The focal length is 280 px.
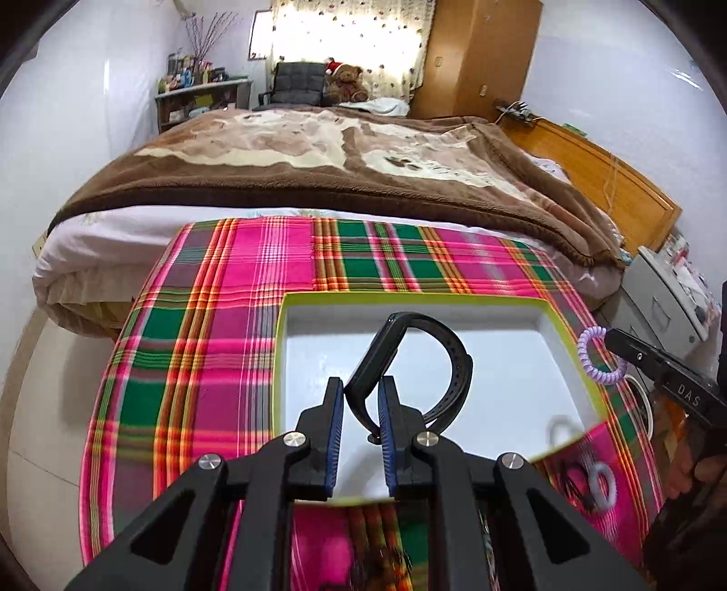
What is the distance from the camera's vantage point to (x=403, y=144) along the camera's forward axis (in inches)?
39.42

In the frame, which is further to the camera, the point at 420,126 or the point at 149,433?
the point at 420,126

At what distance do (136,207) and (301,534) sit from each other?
55.6 cm

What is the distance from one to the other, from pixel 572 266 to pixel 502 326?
551 millimetres

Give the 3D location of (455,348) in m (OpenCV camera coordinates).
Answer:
(0.049, 0.018, 0.137)

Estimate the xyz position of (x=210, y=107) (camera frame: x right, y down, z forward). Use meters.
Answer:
(-1.206, -1.662, 1.565)

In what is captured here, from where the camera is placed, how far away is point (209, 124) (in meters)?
0.835

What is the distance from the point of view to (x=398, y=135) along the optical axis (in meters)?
1.119

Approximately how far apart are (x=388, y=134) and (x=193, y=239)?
117.4 centimetres

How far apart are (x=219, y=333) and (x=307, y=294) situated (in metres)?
0.082

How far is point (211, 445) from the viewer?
0.499 ft

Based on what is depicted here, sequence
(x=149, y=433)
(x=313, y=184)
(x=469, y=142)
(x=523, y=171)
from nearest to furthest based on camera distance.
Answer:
(x=149, y=433), (x=313, y=184), (x=523, y=171), (x=469, y=142)

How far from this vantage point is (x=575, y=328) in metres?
0.290

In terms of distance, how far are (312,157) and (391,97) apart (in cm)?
195.8

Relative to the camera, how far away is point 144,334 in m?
0.192

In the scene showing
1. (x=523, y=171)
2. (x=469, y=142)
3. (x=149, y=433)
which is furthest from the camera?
(x=469, y=142)

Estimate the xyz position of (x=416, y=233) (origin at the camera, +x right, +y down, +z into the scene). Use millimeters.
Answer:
(78, -107, 361)

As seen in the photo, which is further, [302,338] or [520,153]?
[520,153]

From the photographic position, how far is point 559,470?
6.52 inches

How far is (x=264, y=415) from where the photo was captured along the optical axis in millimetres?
176

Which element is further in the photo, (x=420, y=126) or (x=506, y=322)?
(x=420, y=126)

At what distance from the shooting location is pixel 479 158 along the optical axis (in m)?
1.128

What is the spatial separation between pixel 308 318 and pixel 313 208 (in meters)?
0.296
